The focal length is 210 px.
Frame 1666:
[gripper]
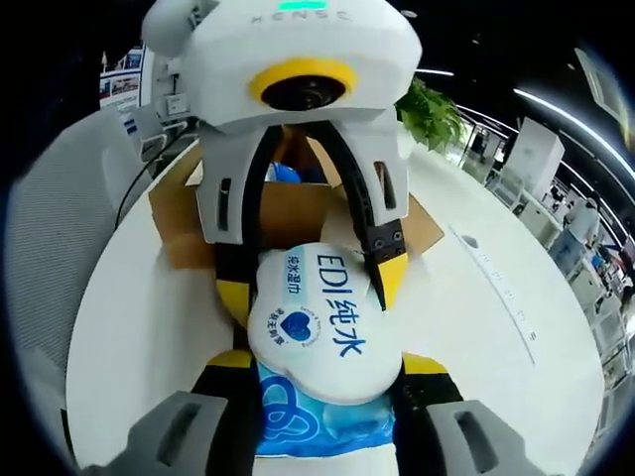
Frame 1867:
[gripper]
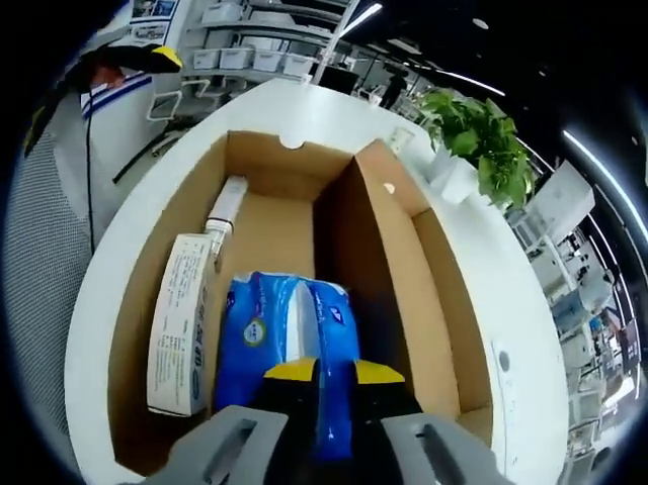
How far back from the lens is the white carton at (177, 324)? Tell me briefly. Roughly 0.091m.
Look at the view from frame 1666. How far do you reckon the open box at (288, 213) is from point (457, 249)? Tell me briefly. Close to 0.281m.
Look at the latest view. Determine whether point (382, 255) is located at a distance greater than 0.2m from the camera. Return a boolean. false
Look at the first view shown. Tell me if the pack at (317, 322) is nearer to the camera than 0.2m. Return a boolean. true
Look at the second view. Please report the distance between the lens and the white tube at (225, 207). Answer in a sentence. I'd estimate 0.193m.
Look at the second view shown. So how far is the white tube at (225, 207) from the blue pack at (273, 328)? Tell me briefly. About 0.142m, straight-line.
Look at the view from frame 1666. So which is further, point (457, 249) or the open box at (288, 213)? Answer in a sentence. It's point (457, 249).
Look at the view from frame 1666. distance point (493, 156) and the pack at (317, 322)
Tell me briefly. Around 6.510m.
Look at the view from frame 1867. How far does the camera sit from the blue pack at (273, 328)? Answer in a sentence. I'd estimate 0.118m.
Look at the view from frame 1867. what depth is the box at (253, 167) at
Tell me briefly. Roughly 0.222m from the viewpoint.
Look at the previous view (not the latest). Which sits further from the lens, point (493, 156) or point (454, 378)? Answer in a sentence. I'd go with point (493, 156).
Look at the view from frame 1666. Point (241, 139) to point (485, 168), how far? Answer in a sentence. I'd say 6.157m.
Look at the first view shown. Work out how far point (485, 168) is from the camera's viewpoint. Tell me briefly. Maybe 3.989m.
